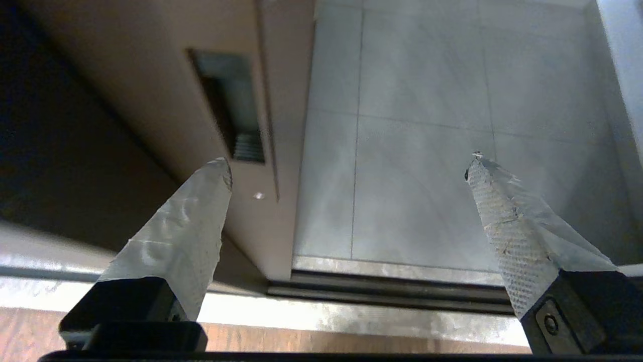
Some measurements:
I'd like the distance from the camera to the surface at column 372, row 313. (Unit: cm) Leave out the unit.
115.2

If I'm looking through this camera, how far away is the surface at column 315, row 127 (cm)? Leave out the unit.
138.3

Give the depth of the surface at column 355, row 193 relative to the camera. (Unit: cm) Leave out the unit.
131.5

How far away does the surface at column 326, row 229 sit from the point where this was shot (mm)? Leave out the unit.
1268

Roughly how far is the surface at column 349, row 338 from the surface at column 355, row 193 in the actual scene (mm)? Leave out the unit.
531

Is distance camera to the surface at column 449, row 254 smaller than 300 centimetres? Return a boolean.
True

